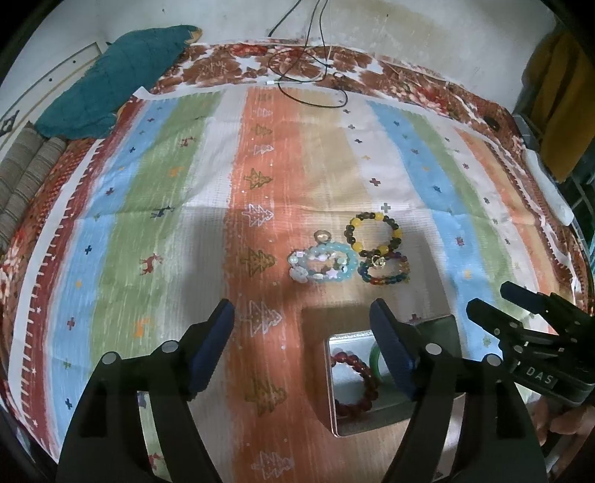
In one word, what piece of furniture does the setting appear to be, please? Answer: Bed
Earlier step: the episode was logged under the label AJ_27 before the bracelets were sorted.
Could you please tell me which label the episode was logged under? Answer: The episode was logged under the label AJ_27.
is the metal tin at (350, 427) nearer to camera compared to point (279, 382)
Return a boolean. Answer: True
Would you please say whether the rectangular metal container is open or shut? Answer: The rectangular metal container is open, with beaded items visible inside it.
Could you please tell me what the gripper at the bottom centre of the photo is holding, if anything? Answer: The gripper isn't holding anything; its jaws are open and empty.
